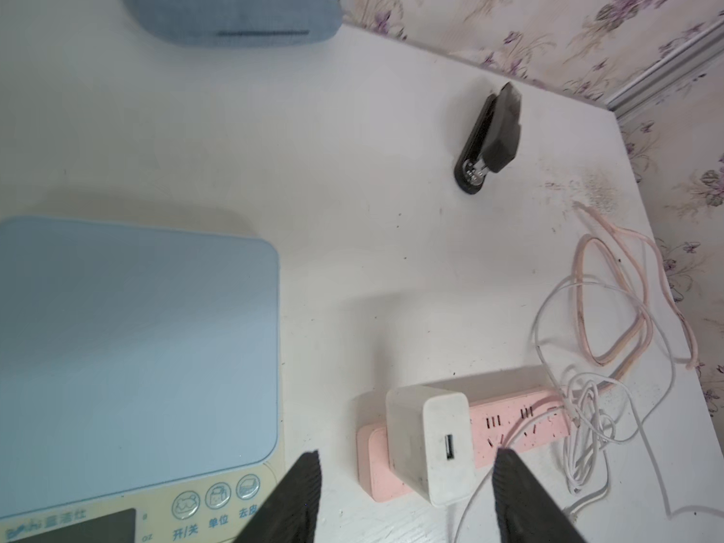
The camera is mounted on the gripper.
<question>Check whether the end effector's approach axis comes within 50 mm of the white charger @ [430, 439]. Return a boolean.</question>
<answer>False</answer>
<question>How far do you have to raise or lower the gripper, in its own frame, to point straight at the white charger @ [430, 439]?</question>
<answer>65 mm down</answer>
